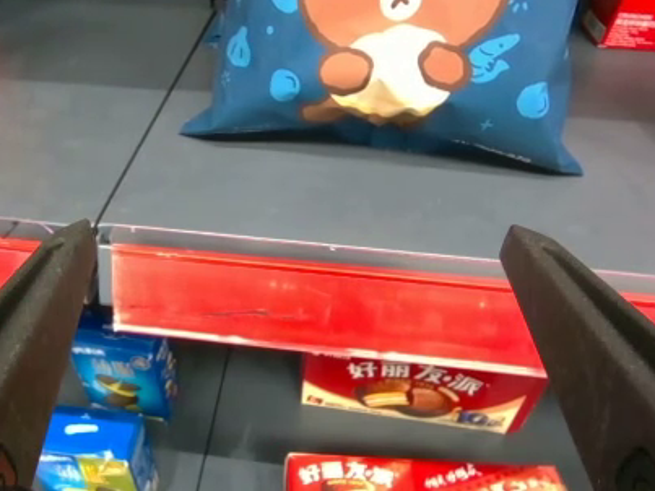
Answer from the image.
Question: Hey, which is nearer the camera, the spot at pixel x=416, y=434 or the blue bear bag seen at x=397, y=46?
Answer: Should be the blue bear bag seen at x=397, y=46.

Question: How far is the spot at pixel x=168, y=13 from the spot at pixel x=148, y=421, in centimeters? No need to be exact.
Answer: I get 45cm.

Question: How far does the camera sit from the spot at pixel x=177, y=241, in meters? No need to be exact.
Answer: Depth: 0.24m.

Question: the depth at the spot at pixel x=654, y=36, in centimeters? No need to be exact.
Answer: The spot at pixel x=654, y=36 sits about 43cm away.

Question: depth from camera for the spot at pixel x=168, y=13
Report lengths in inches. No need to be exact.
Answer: 18in, roughly.

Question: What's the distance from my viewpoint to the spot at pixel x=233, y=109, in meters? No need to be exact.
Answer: Maybe 0.28m.

